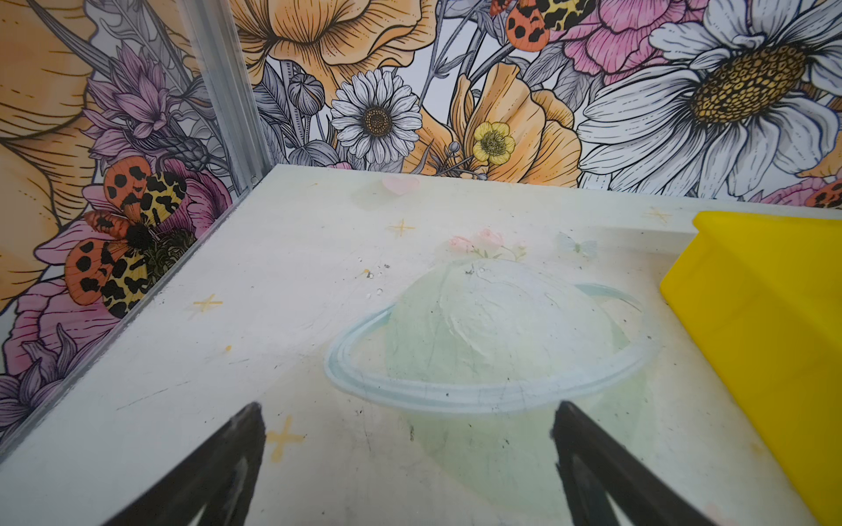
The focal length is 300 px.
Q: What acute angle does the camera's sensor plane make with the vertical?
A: 42 degrees
